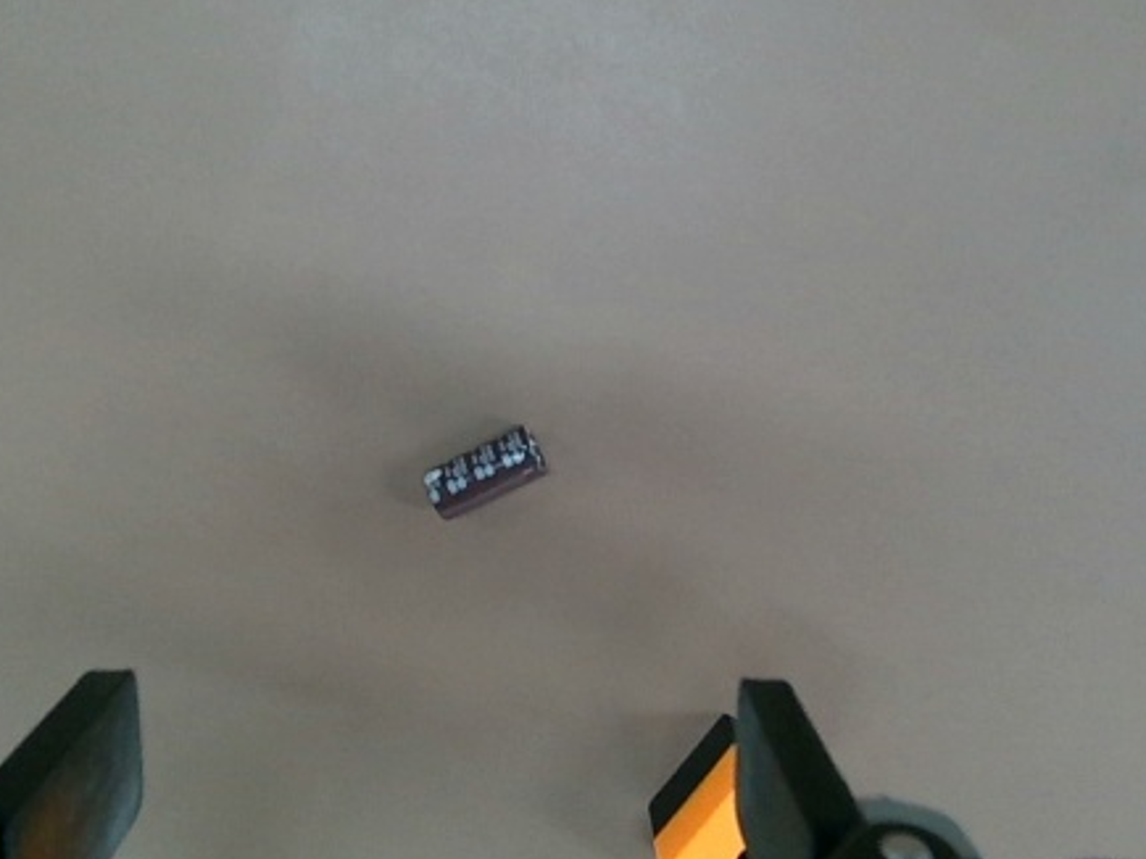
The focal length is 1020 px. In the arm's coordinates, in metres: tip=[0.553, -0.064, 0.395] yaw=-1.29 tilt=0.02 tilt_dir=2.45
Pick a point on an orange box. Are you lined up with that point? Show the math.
Orange box: pixel (702, 844)
Where the gripper would land: (502, 349)
Offset right in the picture ~ 0.104 m
Offset up in the picture ~ -0.258 m
Picture right, in the arm's axes = (cos(yaw), sin(yaw)) = (cos(-1.29), sin(-1.29)) = (0.277, -0.961)
Picture up, in the arm's axes = (-sin(yaw), cos(yaw)) = (0.961, 0.277)
Move = offset right * picture right + offset up * picture up = 0.104 * (0.277, -0.961) + (-0.258) * (0.961, 0.277) = (-0.219, -0.171) m
Target = tip + move = (0.553, -0.064) + (-0.219, -0.171) = (0.334, -0.235) m
Length of the move = sqrt((-0.219)**2 + (-0.171)**2) = 0.278 m
Lined up (within 0.02 m)? 0.278 >= 0.02, so no
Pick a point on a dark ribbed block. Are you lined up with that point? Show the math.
Dark ribbed block: pixel (486, 472)
Where the gripper would land: (502, 349)
Offset right in the picture ~ -0.009 m
Offset up in the picture ~ -0.063 m
Picture right, in the arm's axes = (cos(yaw), sin(yaw)) = (cos(-1.29), sin(-1.29)) = (0.277, -0.961)
Picture up, in the arm's axes = (-sin(yaw), cos(yaw)) = (0.961, 0.277)
Move = offset right * picture right + offset up * picture up = -0.009 * (0.277, -0.961) + (-0.063) * (0.961, 0.277) = (-0.063, -0.009) m
Target = tip + move = (0.553, -0.064) + (-0.063, -0.009) = (0.490, -0.073) m
Length of the move = sqrt((-0.063)**2 + (-0.009)**2) = 0.064 m
Lined up (within 0.02 m)? 0.064 >= 0.02, so no
